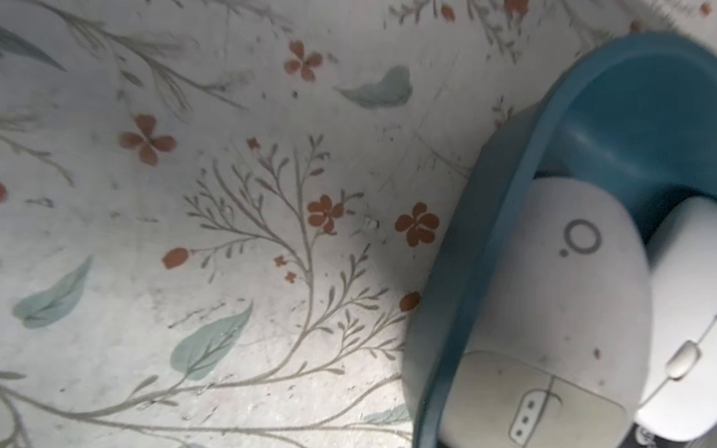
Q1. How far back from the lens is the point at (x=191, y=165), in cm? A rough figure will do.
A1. 16 cm

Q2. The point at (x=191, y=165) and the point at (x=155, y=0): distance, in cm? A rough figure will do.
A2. 5 cm

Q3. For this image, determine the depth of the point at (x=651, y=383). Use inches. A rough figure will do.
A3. 5 in

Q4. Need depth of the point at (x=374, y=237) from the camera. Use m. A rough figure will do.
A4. 0.17 m

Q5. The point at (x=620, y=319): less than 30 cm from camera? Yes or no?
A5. Yes

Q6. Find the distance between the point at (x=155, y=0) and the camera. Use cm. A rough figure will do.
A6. 15 cm

